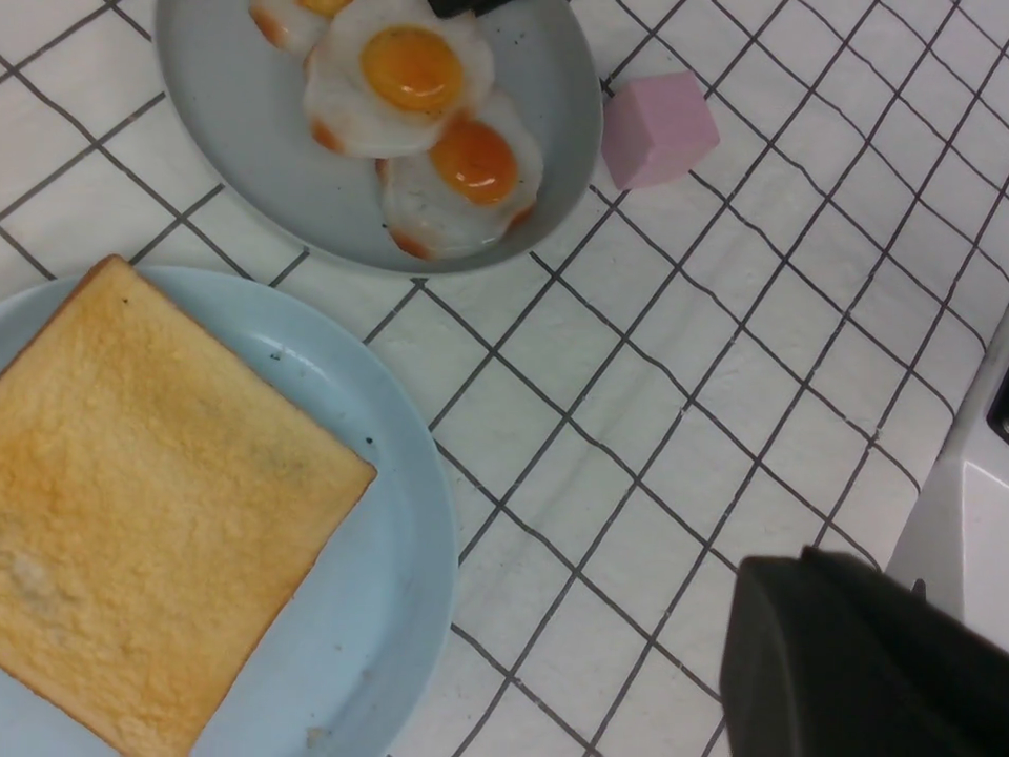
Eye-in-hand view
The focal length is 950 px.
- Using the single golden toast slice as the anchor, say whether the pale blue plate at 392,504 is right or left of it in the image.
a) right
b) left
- a)
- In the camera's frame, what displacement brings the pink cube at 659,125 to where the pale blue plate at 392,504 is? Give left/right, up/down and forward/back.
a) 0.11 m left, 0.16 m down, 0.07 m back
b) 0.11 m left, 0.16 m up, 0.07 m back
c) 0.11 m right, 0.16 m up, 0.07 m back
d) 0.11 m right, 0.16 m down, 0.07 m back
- a)
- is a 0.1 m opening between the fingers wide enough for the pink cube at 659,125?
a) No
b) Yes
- b)
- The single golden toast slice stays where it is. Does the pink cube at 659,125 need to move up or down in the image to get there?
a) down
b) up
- a)
